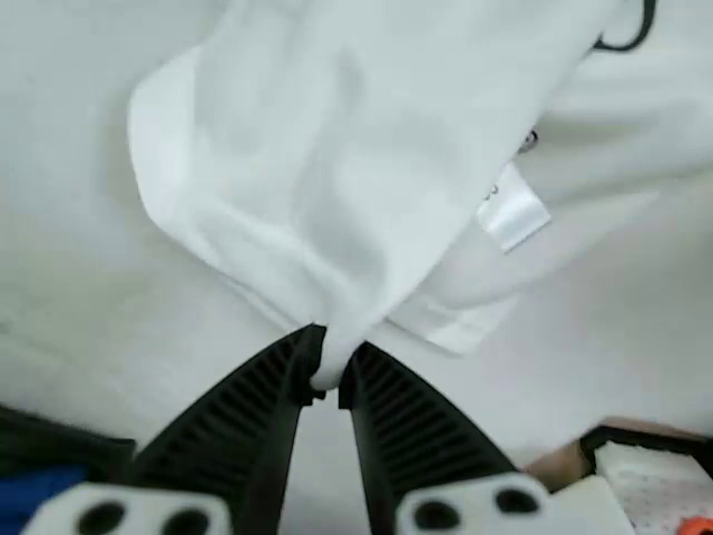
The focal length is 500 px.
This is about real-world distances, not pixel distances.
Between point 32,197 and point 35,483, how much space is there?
118 millimetres

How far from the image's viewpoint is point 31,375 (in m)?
0.23

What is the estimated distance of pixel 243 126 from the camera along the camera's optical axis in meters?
0.18

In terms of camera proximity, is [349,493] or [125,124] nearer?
[125,124]

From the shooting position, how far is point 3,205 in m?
0.20

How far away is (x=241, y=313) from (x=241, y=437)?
13.5 centimetres

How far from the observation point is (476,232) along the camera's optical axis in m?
0.20

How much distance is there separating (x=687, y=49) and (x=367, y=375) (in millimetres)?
167

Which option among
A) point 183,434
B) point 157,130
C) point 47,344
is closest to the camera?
point 183,434

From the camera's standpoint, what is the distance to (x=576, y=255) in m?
0.21

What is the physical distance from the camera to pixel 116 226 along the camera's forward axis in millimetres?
206

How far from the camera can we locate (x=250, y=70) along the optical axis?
17.2 centimetres

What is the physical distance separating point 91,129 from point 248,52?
0.07 metres

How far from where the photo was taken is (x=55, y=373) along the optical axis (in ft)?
0.77

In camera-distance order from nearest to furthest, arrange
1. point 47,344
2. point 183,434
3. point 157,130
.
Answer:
point 183,434 → point 157,130 → point 47,344

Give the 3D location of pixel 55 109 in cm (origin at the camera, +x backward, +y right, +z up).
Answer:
(-18.9, -11.3, 5.9)

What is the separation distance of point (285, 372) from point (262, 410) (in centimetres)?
1.4

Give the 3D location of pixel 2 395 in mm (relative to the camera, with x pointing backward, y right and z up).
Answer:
(-237, -167, -60)

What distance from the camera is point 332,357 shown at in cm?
12.8

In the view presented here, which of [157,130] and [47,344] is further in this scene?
[47,344]

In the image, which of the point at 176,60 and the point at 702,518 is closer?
the point at 176,60

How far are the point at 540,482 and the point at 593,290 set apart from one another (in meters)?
0.11

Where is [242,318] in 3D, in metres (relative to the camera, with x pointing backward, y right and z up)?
(-0.224, -0.051, -0.022)
